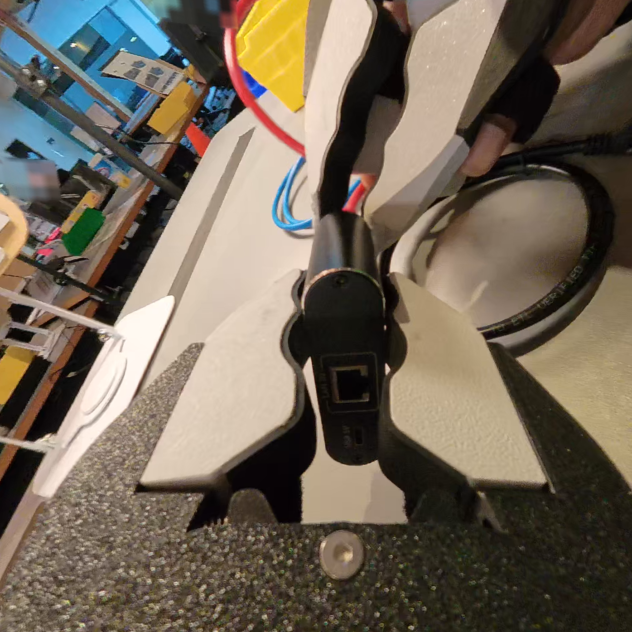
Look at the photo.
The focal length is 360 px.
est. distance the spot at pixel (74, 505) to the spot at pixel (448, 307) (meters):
0.09
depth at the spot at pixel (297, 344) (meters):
0.10
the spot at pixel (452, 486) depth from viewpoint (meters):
0.06
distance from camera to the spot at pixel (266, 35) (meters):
0.41
